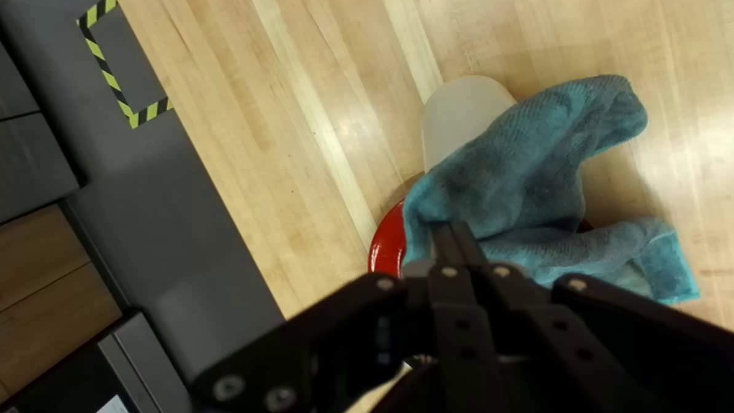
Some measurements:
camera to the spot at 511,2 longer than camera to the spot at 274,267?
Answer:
No.
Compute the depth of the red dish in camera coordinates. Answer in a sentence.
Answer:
It's roughly 0.50m from the lens.
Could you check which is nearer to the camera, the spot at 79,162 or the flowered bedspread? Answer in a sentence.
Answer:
No flowered bedspread in view, so I can't say.
